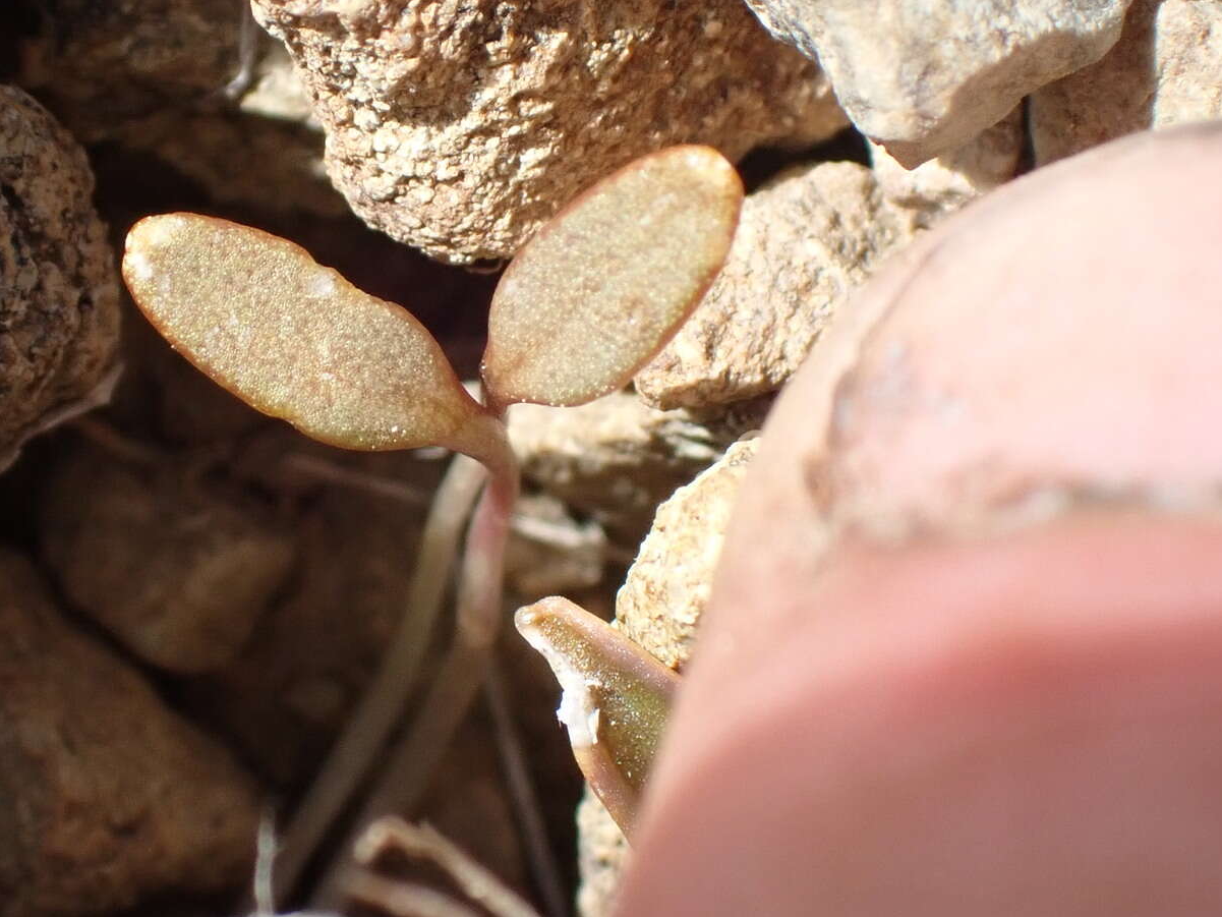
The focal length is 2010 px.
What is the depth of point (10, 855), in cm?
3.9
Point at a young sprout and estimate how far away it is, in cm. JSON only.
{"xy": [424, 403], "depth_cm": 3.4}
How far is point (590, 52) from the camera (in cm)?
3.6
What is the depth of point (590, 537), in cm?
4.5
